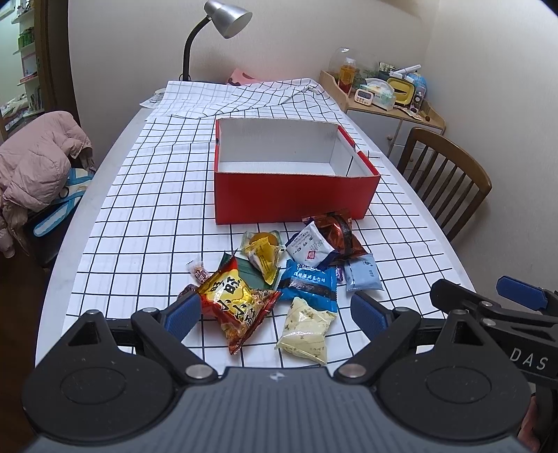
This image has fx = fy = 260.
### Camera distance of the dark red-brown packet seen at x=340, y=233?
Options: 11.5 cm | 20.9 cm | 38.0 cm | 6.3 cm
38.0 cm

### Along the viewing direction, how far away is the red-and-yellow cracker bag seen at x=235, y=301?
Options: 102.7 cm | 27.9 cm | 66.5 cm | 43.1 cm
27.9 cm

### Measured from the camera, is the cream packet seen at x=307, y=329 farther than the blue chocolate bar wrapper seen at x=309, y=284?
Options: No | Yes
No

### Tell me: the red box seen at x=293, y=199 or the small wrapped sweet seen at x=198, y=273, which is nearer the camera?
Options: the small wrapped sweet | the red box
the small wrapped sweet

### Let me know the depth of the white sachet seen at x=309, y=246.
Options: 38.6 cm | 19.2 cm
38.6 cm

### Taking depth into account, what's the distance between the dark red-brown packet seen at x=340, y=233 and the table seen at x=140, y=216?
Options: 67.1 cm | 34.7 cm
34.7 cm

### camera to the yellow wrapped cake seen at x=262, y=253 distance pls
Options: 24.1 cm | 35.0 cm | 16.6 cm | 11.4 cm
35.0 cm

